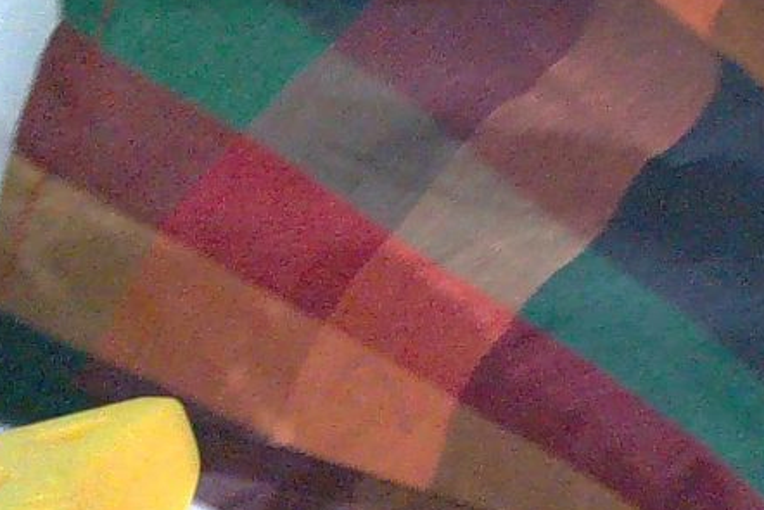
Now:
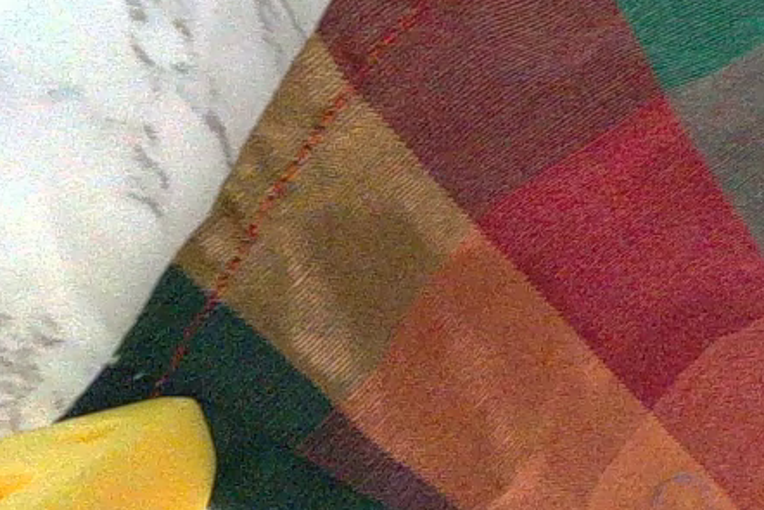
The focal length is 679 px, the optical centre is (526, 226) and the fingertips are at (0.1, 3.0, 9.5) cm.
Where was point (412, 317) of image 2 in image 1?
[130, 293]
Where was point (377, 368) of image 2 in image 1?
[117, 326]
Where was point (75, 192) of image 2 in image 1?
out of view
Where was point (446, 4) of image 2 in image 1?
[82, 121]
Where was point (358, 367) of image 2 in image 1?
[100, 329]
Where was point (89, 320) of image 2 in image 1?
out of view
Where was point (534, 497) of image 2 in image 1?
[249, 388]
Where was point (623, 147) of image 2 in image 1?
[234, 167]
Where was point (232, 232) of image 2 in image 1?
out of view
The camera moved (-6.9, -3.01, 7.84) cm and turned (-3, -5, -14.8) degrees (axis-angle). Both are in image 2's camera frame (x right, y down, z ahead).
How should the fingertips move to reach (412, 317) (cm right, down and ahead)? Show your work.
In image 1: (130, 293)
Lens distortion: small
With the camera's turn undone = (130, 293) rotated by (3, 5, 14.8) degrees = (206, 164)
Disparity in x = 206 - 412 = -206 px
Pixels from centre = 206 - 526 = -320 px
Depth = (focal length * move right - pixels from centre * move ahead) / disparity = (679 * (-6.9) - (-320) * 7.84) / (-206) = (-4685.1 - (-2508.8)) / (-206) = -2176.3 / (-206) = 10.6 cm
Right of the camera = (x - centre x) * depth / focal length = (412 - 526) * 10.6 / 679 = -1.8 cm
Down from the camera = (y - centre y) * depth / focal length = (317 - 226) * 10.6 / 679 = 1.4 cm
From the fingertips = (right, down, depth) - fingertips = (-1.8, 1.4, 10.6) - (0.1, 3.0, 9.5) = (-1.9, -1.6, 1.1) cm
Between the fingers? no
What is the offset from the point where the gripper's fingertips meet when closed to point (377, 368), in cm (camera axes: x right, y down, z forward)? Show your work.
In image 1: (117, 326)
Lens distortion: small
With the camera's turn undone = (117, 326) rotated by (3, 5, 14.8) degrees = (187, 192)
Disparity in x = 187 - 377 = -190 px
Pixels from centre = 187 - 526 = -339 px
Depth = (focal length * move right - pixels from centre * move ahead) / disparity = (679 * (-6.9) - (-339) * 7.84) / (-190) = (-4685.1 - (-2657.76)) / (-190) = -2027.34 / (-190) = 10.7 cm
Right of the camera = (x - centre x) * depth / focal length = (377 - 526) * 10.7 / 679 = -2.3 cm
Down from the camera = (y - centre y) * depth / focal length = (368 - 226) * 10.7 / 679 = 2.2 cm
From the fingertips = (right, down, depth) - fingertips = (-2.3, 2.2, 10.7) - (0.1, 3.0, 9.5) = (-2.4, -0.8, 1.2) cm
Between the fingers? maybe
